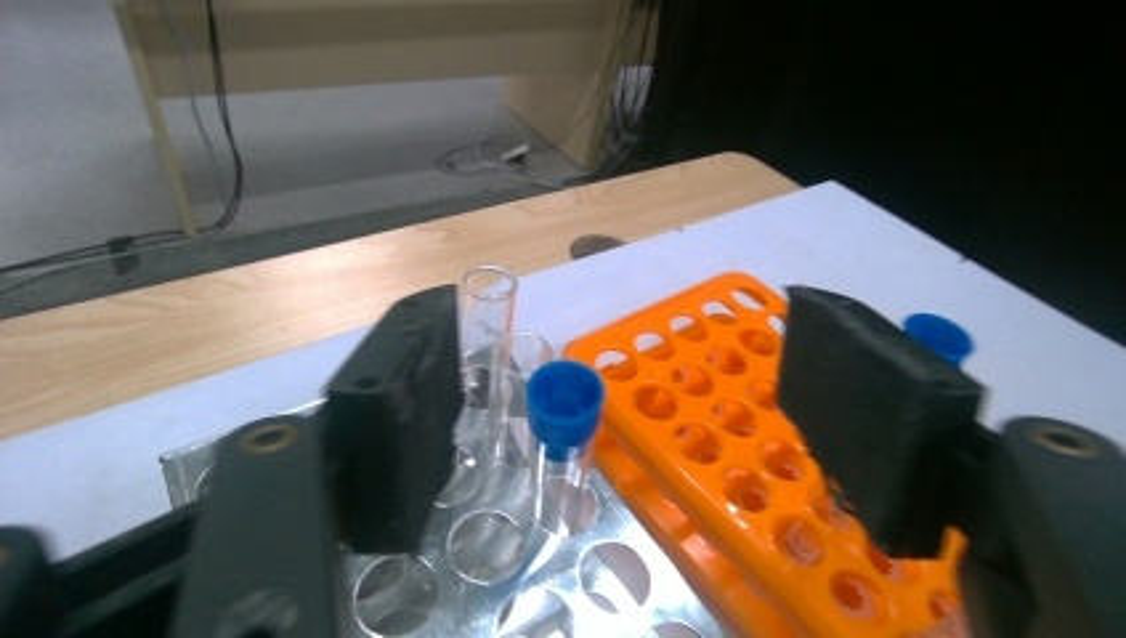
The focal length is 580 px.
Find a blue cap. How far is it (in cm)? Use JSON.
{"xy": [564, 386], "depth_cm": 12.3}
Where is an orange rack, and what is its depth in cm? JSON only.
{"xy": [705, 461], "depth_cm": 20.8}
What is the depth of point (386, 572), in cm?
13.5
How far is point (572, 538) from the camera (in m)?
0.149
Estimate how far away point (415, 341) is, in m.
0.084
